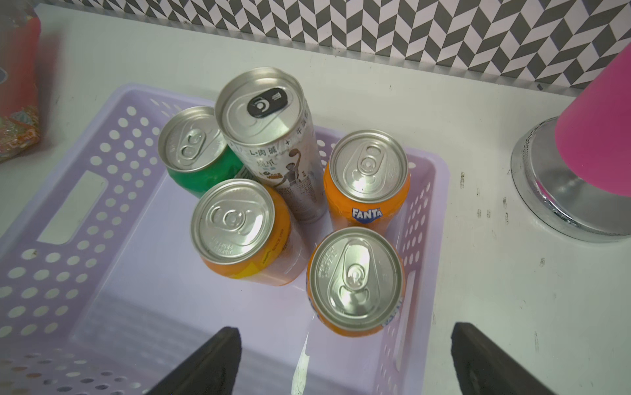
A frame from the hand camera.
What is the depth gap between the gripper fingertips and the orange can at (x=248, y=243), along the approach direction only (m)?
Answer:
0.052 m
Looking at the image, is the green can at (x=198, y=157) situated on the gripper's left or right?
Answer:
left
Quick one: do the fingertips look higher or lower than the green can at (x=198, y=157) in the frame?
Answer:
lower
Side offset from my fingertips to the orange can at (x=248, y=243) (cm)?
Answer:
left by 5.4 cm
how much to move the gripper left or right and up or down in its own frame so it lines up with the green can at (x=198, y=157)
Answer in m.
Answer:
left by 0.100 m, up by 0.046 m
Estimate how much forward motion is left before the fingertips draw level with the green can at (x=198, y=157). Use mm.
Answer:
95 mm
